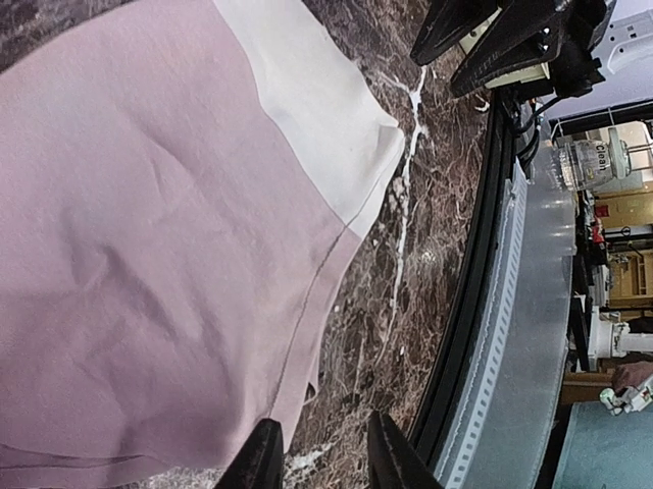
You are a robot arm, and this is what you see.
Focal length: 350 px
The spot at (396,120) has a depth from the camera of 22.6 centimeters.
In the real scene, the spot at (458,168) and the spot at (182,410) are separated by 27.2 centimeters, point to point.
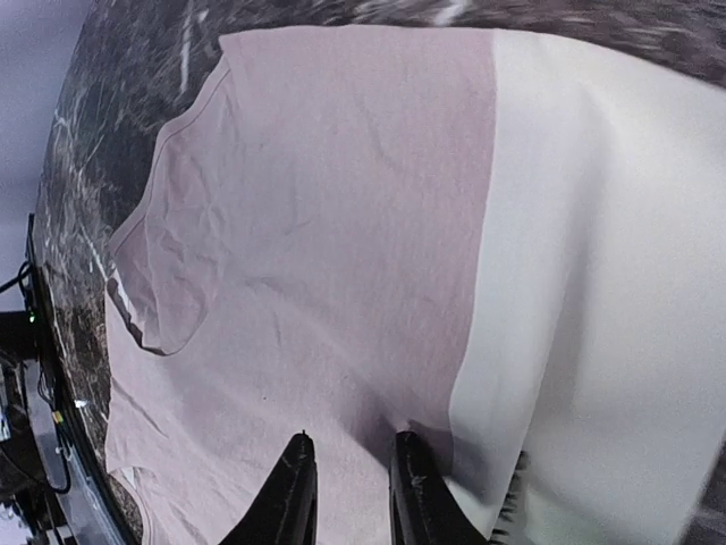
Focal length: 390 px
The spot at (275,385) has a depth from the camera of 12.1 centimeters.
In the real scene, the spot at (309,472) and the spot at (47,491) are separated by 91.0 centimeters, point to point.
